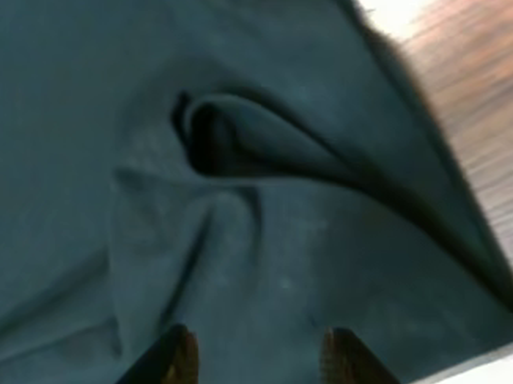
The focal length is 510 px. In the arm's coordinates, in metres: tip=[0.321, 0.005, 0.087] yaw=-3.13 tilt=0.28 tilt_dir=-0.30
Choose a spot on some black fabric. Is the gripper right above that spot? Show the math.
Black fabric: at (101, 145)
Where the gripper would land: (329, 175)
Gap right in the image ≈ -0.093 m
Gap up in the image ≈ 0.003 m
Image right, in the arm's axes = (cos(yaw), sin(yaw)) = (cos(-3.13), sin(-3.13)) = (-1.000, -0.012)
Image up, in the arm's axes = (-sin(yaw), cos(yaw)) = (0.012, -1.000)
Move = gap right * image right + gap up * image up = -0.093 * (-1.000, -0.012) + 0.003 * (0.012, -1.000) = (0.093, -0.002) m
Goal = tip + move = (0.321, 0.005) + (0.093, -0.002) = (0.414, 0.003) m
Length of the move = sqrt(0.093^2 + (-0.002)^2) = 0.093 m
Lined up (within 0.02 m)? 0.093 >= 0.02, so no
